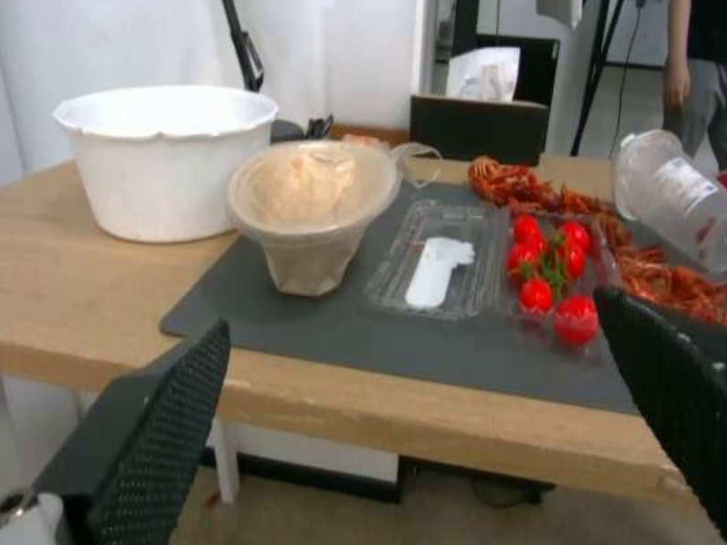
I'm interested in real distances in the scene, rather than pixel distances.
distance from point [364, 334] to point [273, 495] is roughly 100 cm
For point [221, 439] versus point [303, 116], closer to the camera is point [303, 116].
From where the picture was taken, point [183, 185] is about 45 cm away.
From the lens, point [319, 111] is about 90 cm away.
